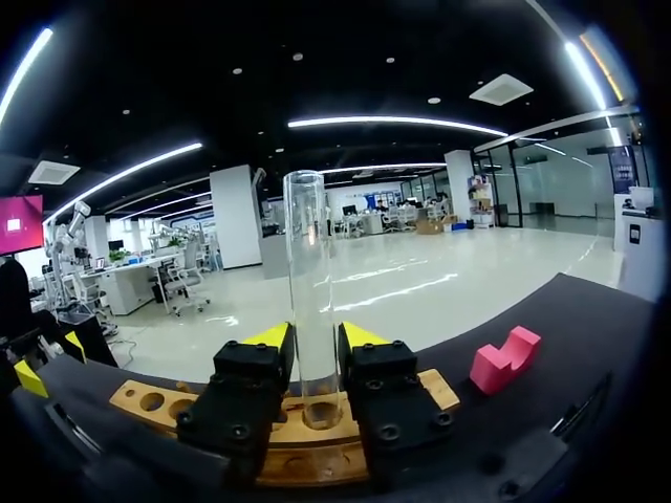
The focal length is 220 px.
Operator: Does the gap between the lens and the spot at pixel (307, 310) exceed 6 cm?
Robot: yes
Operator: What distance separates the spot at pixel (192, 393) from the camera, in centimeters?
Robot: about 12.4 cm
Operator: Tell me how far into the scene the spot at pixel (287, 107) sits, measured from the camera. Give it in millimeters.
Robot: about 2927 mm
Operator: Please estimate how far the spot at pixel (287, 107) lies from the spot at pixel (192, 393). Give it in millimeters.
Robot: about 3605 mm
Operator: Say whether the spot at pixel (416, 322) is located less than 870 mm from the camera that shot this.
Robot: no
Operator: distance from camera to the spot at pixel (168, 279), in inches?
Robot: about 104.4 in
